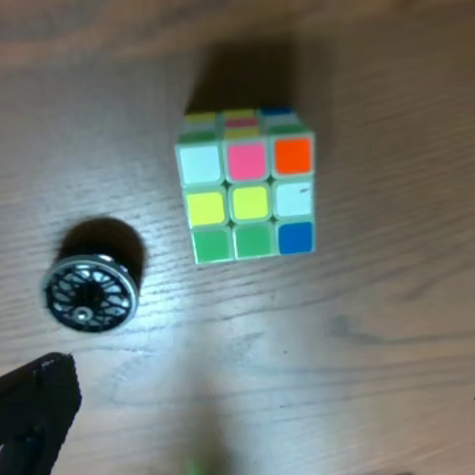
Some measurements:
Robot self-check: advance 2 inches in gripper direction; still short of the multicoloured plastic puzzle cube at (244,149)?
Yes
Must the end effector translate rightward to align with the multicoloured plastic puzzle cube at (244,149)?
No
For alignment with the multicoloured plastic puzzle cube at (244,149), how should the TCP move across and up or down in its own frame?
Left: 0.5 inches; up: 1.2 inches
